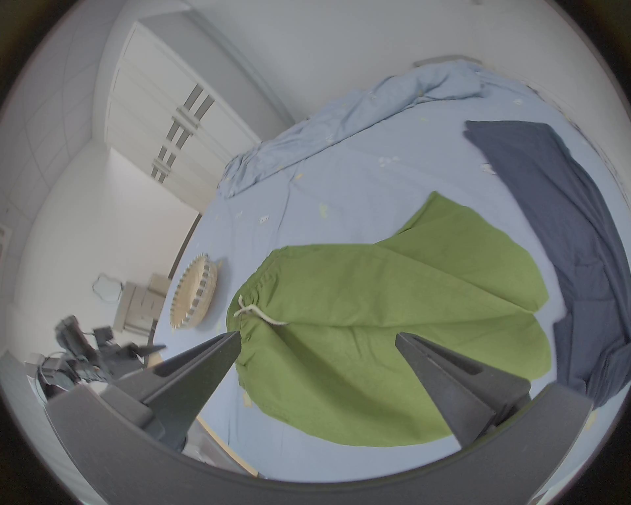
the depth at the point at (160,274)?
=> 2.492 metres
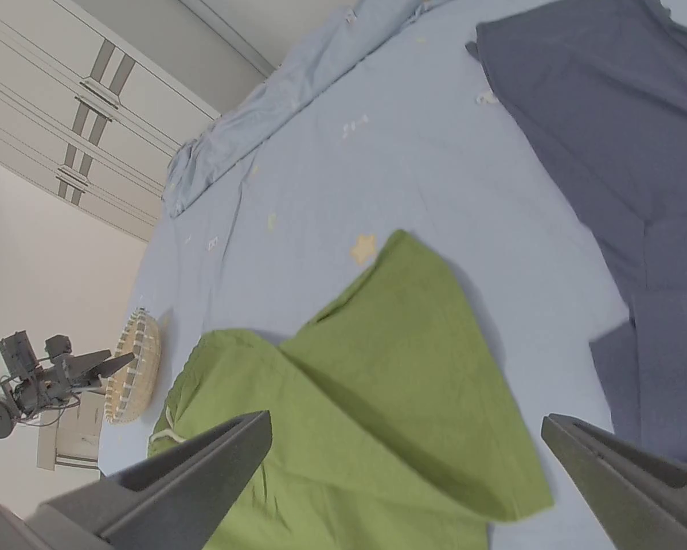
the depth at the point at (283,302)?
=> 0.374 metres
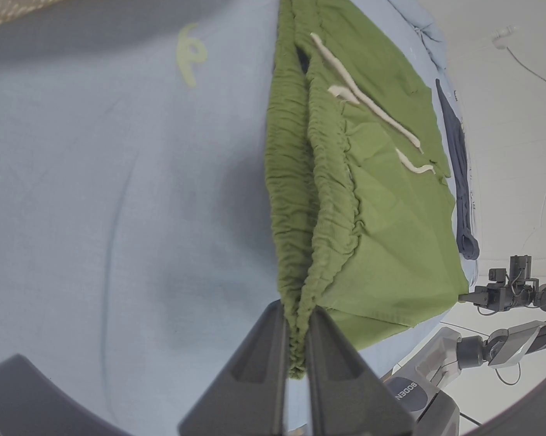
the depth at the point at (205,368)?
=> 0.103 metres
